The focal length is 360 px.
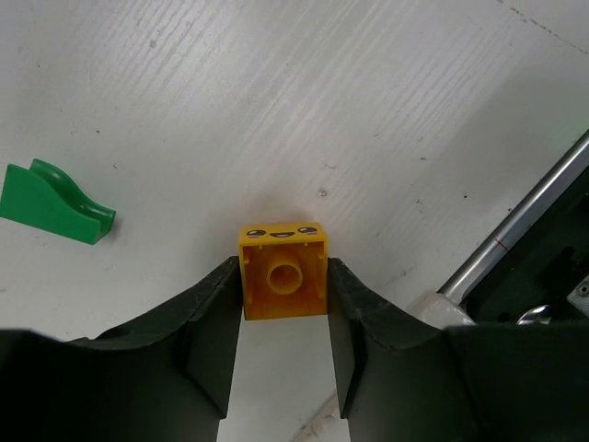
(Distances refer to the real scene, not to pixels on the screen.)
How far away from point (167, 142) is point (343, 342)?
0.316 ft

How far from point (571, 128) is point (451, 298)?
8.8 centimetres

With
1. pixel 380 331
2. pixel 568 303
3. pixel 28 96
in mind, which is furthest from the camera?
pixel 568 303

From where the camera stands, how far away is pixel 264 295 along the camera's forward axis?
0.138m

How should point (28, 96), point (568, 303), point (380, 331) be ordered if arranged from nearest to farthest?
point (380, 331) → point (28, 96) → point (568, 303)

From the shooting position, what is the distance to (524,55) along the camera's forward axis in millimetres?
138

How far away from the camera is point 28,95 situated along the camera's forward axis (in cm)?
12.4

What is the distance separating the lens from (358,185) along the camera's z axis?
146mm

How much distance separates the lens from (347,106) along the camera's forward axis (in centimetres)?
13.7

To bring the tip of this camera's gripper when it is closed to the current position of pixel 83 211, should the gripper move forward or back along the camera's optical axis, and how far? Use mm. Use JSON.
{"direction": "back", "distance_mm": 21}

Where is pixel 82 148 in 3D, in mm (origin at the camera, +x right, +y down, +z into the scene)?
(-79, -28, 131)

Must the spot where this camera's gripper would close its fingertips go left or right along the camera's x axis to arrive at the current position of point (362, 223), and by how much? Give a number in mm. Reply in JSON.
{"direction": "right", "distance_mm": 33}

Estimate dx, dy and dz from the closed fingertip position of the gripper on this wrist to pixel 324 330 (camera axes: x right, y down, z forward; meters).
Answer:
(0.018, 0.031, 0.015)

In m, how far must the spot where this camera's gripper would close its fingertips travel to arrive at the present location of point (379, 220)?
0.045

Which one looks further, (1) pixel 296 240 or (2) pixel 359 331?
(1) pixel 296 240

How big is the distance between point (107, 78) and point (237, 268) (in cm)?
8.1

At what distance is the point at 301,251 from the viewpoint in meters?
0.134

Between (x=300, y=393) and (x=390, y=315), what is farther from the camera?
(x=300, y=393)

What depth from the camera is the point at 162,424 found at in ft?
0.221

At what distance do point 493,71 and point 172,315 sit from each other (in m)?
0.144

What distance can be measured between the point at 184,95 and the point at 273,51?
0.036 metres

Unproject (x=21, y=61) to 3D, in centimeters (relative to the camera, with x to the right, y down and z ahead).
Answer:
(-9.3, -5.6, 12.1)

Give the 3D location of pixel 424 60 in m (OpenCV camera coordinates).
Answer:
(0.048, -0.062, 0.135)

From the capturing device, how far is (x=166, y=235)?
14.4 cm

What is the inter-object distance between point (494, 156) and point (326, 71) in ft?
0.258

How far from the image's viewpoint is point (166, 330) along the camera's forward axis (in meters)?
0.076

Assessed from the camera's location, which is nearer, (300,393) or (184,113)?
(184,113)
